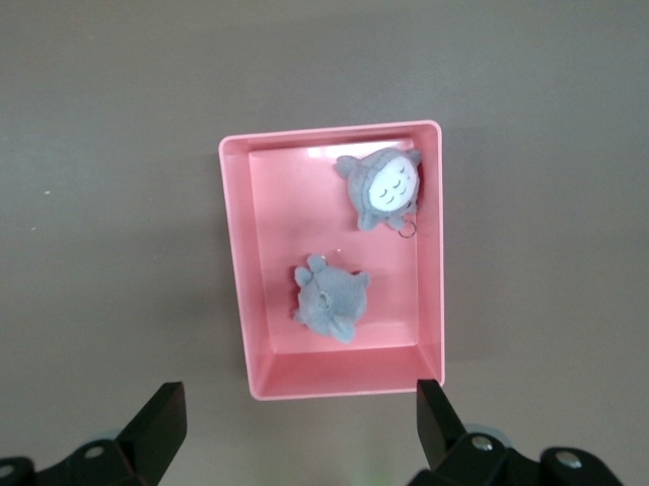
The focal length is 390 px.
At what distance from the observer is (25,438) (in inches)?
24.40

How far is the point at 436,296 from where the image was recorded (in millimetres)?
470

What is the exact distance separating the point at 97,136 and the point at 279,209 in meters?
0.260

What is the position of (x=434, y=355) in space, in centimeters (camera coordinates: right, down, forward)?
(13.8, 14.3, 50.1)

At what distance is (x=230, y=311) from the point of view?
0.568 m

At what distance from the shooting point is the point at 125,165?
52.7cm

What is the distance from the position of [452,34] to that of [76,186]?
535 millimetres

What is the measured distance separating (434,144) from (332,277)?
203 millimetres

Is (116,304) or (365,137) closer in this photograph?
(365,137)

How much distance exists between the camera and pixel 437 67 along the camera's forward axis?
0.494m

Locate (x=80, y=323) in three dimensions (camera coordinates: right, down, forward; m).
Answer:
(-0.365, 0.117, 0.577)

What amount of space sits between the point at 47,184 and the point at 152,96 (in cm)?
19.4

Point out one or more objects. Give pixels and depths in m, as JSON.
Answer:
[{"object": "pink bin", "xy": [337, 262], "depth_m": 0.552}]

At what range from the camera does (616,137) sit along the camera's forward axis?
50.7cm

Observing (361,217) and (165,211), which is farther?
(165,211)

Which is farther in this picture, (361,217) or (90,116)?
(90,116)

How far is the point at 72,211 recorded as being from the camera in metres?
0.541

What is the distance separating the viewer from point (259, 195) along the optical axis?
53.3 centimetres
